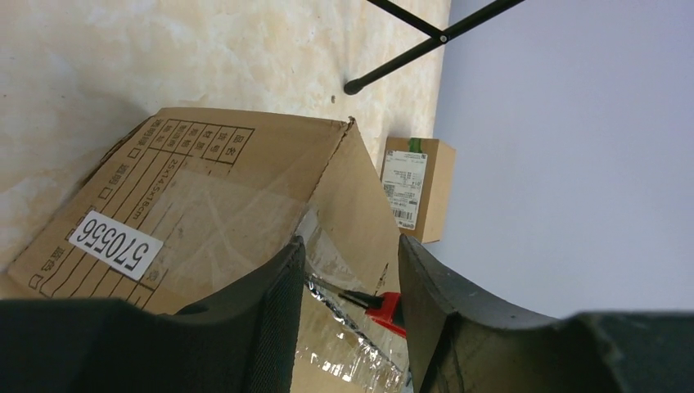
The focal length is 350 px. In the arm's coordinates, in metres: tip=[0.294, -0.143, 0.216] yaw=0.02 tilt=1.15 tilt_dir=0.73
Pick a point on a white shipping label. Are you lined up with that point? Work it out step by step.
White shipping label: at (111, 241)
Where the gripper would land if lowered straight down: (272, 225)
Offset right in the image ≈ -0.028 m
Offset up in the image ≈ -0.018 m
Image right, in the arm's axes = (cos(yaw), sin(yaw)) = (cos(0.02), sin(0.02)) = (1.000, 0.020)
Image up, in the arm's axes = (-sin(yaw), cos(yaw)) = (-0.020, 1.000)
Move = offset right * image right + offset up * image up = -0.028 * (1.000, 0.020) + (-0.018) * (-0.020, 1.000) = (-0.028, -0.019) m
Goal = tip + move = (0.294, -0.143) + (-0.028, -0.019) = (0.266, -0.162) m
Distance to move = sqrt((-0.028)^2 + (-0.019)^2) = 0.034 m
Lined up (within 0.02 m)? 0.034 >= 0.02, so no
